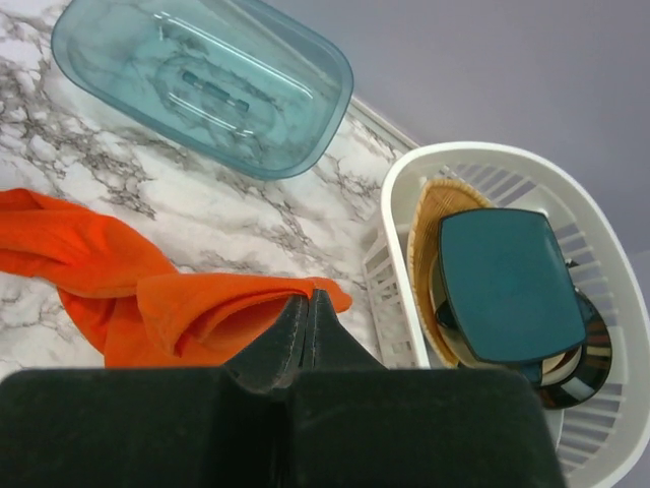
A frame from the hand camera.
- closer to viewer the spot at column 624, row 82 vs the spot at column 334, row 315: spot at column 334, row 315
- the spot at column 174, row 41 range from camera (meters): 0.598
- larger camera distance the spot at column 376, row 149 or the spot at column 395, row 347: spot at column 376, row 149
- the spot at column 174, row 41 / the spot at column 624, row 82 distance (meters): 0.602
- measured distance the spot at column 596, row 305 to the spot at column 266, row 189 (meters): 0.484
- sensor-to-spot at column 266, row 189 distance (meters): 0.574
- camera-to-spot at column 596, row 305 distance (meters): 0.538
